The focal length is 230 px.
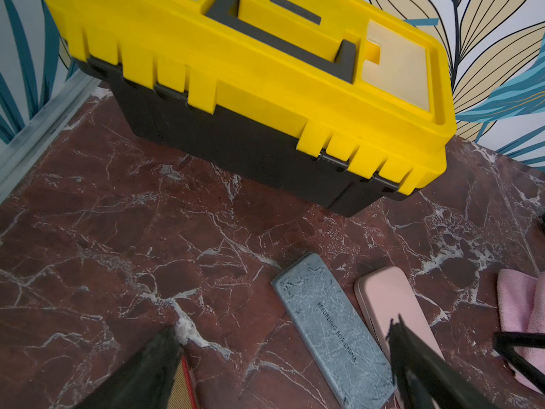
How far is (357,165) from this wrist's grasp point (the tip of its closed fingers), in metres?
0.159

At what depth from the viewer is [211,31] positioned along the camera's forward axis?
0.168 m

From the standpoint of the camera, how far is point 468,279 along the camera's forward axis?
35.7 cm

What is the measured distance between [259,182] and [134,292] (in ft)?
0.631

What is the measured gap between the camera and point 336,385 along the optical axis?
234 millimetres

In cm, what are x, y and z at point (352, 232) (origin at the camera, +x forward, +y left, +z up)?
(34.2, -12.1, -4.0)

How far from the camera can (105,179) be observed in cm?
29.2

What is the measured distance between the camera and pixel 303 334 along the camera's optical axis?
0.246 meters

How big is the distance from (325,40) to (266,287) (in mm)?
254

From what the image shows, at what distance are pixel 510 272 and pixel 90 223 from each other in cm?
60.6

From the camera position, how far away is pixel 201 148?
298 mm

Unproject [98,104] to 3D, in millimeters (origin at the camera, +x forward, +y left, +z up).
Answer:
(329, 240, 130)

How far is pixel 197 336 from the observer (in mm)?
251

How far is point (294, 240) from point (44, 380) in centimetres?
27.4

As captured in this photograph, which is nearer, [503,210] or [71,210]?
[71,210]

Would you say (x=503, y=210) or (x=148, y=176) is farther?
(x=503, y=210)

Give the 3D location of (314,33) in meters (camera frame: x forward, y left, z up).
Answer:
(0.203, -0.038, 0.144)

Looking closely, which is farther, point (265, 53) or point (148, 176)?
point (148, 176)

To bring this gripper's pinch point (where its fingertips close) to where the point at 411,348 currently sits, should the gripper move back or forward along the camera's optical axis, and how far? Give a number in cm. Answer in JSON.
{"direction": "back", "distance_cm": 1.9}

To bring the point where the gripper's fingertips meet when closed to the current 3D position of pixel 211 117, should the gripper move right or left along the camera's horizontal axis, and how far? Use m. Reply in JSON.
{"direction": "left", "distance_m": 0.062}

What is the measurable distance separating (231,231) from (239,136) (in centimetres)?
11.5

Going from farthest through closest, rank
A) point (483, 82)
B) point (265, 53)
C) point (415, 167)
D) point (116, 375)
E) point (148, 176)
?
1. point (483, 82)
2. point (148, 176)
3. point (415, 167)
4. point (265, 53)
5. point (116, 375)

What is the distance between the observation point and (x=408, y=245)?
0.356 m

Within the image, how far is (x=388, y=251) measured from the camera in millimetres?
344

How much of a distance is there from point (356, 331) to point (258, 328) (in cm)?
11.2

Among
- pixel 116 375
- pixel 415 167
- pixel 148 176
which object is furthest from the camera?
pixel 148 176

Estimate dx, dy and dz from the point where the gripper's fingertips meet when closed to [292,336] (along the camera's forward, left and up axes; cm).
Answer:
(17.5, -1.9, -9.6)
